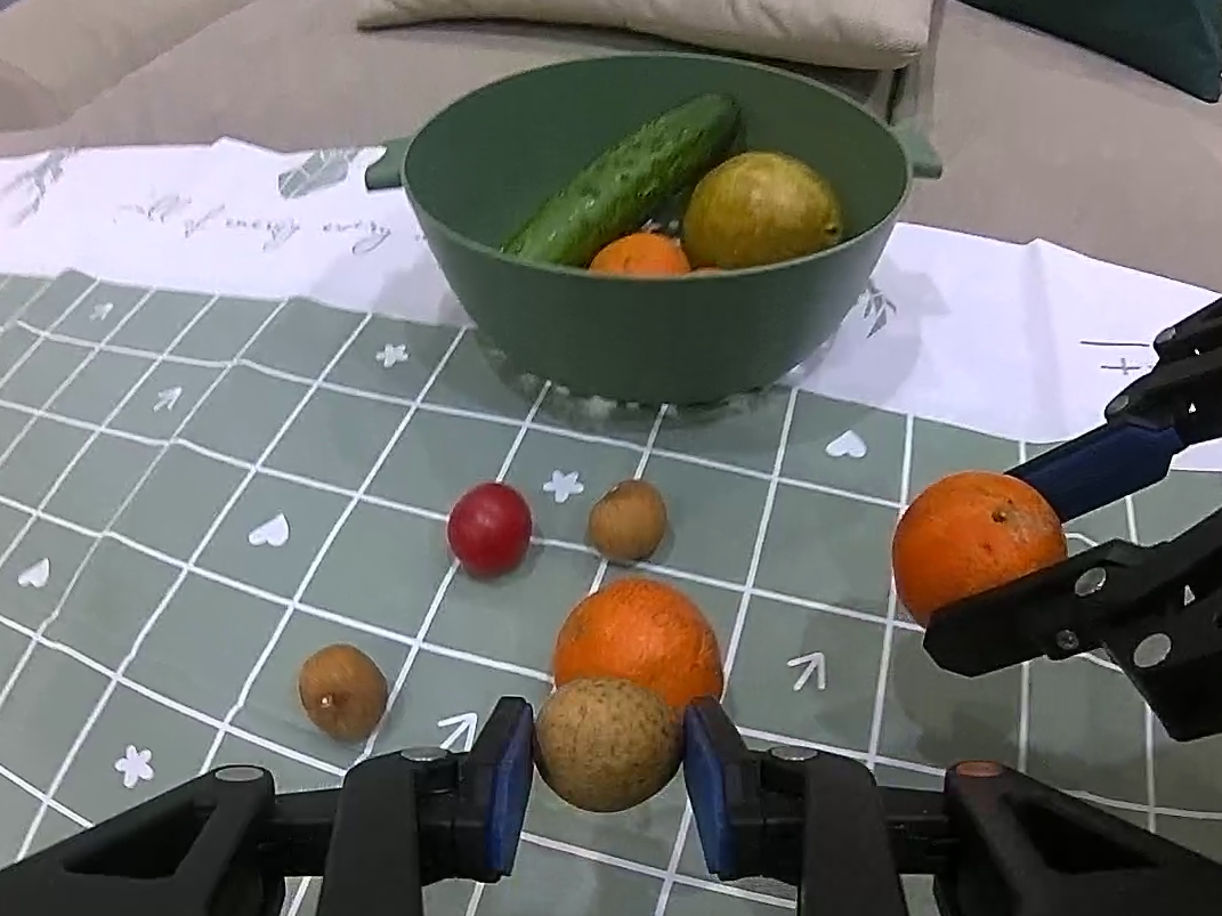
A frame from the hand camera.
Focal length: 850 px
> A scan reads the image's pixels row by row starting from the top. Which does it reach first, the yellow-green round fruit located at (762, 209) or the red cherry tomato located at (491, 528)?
the yellow-green round fruit
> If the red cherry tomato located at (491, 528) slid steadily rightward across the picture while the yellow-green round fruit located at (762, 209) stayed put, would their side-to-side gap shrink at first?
yes
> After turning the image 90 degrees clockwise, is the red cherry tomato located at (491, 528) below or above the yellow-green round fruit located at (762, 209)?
above
